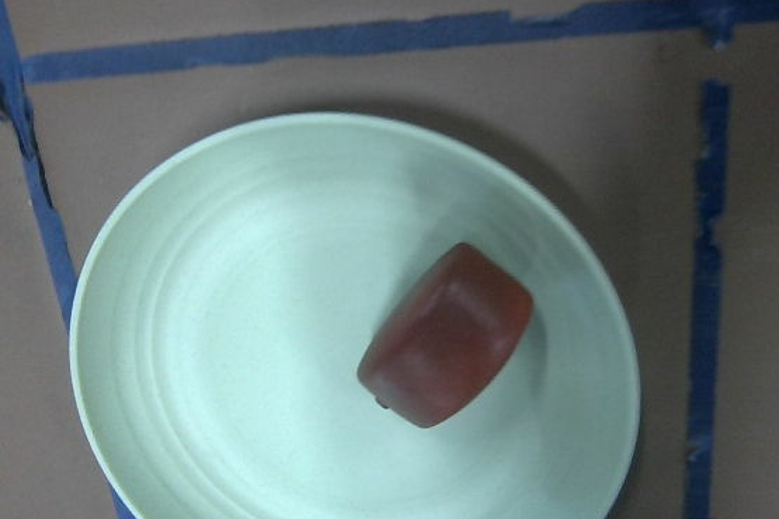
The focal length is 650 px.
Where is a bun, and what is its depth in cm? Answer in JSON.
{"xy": [447, 335], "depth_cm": 18.6}
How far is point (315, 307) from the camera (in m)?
0.229
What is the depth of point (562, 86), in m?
0.197
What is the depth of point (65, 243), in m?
0.233
